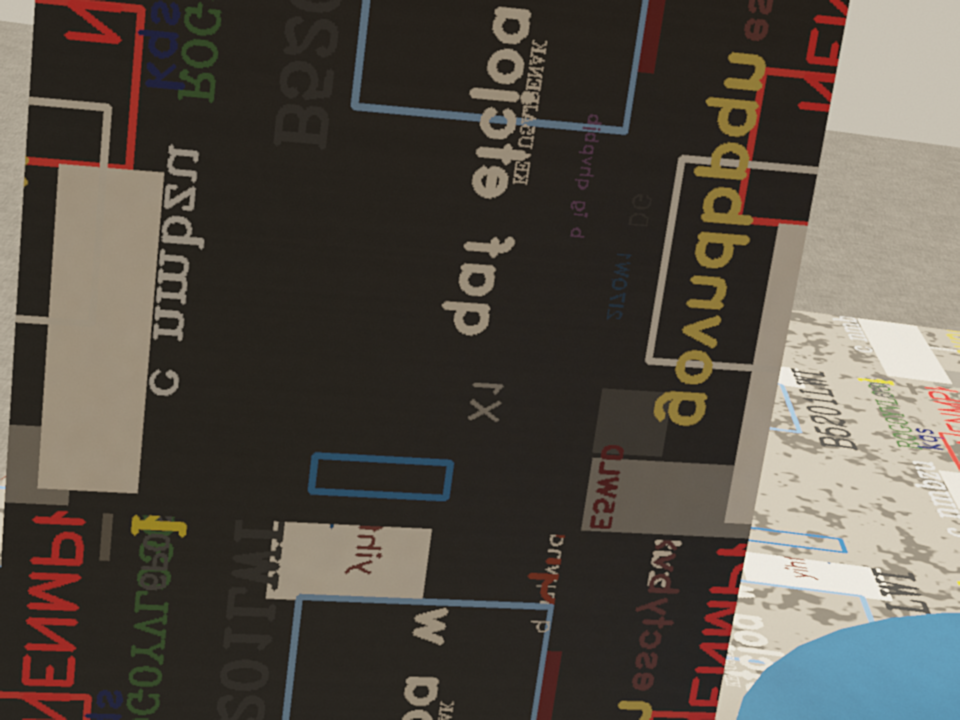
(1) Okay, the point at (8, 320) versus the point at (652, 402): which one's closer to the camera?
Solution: the point at (652, 402)
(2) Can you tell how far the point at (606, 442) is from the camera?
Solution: ~502 mm
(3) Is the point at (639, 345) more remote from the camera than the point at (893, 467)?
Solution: no
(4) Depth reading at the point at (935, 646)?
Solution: ~678 mm
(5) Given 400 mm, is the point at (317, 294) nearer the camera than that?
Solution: no
